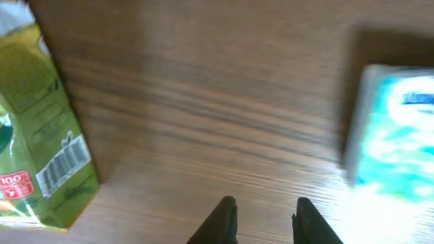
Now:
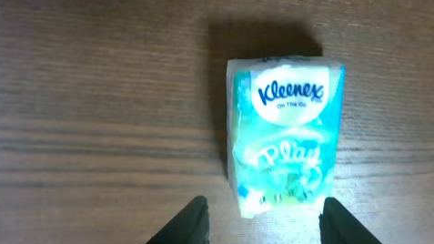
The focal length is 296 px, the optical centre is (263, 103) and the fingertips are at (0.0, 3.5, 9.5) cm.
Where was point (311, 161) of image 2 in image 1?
[432, 167]
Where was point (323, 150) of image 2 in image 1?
out of view
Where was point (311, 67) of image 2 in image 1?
out of view
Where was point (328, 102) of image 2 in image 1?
out of view
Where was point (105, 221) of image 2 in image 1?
[233, 180]
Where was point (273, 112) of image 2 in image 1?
[406, 116]
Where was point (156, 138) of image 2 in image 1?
[291, 121]
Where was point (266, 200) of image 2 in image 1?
[381, 193]
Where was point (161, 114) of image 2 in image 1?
[300, 101]
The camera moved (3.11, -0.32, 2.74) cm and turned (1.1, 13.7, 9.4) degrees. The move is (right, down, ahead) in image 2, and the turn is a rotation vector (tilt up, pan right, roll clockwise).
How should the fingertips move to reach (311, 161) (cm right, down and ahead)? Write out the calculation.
In image 1: (432, 167)
Lens distortion: small
With the camera's turn undone = (432, 167) rotated by (-1.1, -13.7, -9.4) degrees = (356, 146)
Shift in x = 356 − 311 = 45 px
Pixels from centre = 356 − 263 = 93 px
Depth = (focal length × move right − pixels from centre × move ahead) / shift = (296 × 3.11 − 93 × 2.74) / 45 = (920.56 − 254.82) / 45 = 665.74 / 45 = 14.8 cm
Right of the camera = (x − centre x) × depth / focal length = (311 − 263) × 14.8 / 296 = 2.4 cm
Down from the camera = (y − centre y) × depth / focal length = (161 − 103) × 14.8 / 296 = 2.9 cm
Offset = (right, down, depth) − fingertips = (2.4, 2.9, 14.8) − (0.0, 3.5, 9.5) = (2.4, -0.6, 5.3) cm
Between the fingers? no
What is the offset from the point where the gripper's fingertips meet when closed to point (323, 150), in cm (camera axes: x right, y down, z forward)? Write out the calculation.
In image 1: out of view, so can't triangulate
Estimated depth ≈ 14.0 cm
Right of the camera = (x − centre x) × depth / focal length = (323 − 263) × 14.0 / 296 = 2.8 cm
Down from the camera = (y − centre y) × depth / focal length = (150 − 103) × 14.0 / 296 = 2.2 cm
Offset = (right, down, depth) − fingertips = (2.8, 2.2, 14.0) − (0.0, 3.5, 9.5) = (2.8, -1.3, 4.5) cm
Between the fingers? no
